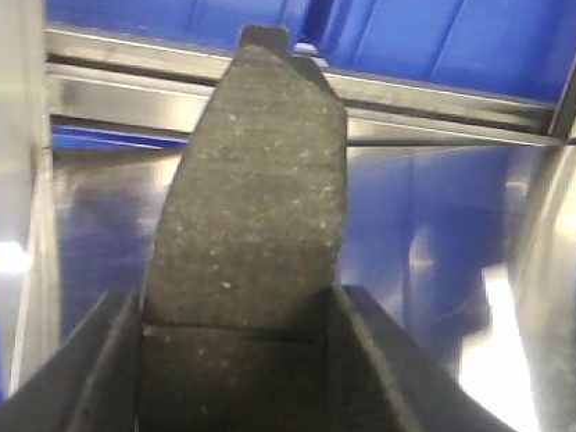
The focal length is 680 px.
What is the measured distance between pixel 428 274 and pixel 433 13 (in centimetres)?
35.7

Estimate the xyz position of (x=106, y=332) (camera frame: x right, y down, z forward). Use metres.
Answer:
(-0.027, 0.017, 0.102)

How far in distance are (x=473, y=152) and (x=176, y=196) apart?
2.224ft

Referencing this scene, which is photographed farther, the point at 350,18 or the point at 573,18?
the point at 573,18

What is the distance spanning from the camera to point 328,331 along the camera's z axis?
0.12 m

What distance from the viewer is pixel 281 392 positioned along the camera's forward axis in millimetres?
119

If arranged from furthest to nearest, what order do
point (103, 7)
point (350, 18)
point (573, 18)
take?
point (573, 18), point (350, 18), point (103, 7)

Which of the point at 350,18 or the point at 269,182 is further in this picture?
the point at 350,18

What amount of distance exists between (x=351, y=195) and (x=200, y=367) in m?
0.53

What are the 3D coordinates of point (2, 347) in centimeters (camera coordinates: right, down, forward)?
(-31.0, 14.3, 73.8)

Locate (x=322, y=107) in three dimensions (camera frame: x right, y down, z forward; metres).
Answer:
(0.006, -0.020, 0.125)

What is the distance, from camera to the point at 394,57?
2.605 feet

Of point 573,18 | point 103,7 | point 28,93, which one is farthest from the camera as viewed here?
point 573,18

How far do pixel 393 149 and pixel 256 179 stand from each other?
62.9 centimetres

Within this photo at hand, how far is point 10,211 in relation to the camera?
0.66m

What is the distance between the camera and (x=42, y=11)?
22.38 inches

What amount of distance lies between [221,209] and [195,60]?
0.59 metres

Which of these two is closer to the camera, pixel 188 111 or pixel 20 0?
pixel 20 0

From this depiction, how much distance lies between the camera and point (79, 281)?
1.579 feet

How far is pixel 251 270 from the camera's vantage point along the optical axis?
117 millimetres

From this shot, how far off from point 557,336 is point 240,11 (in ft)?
1.53

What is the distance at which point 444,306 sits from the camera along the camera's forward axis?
1.707ft

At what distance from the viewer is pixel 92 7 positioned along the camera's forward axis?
70.5 centimetres
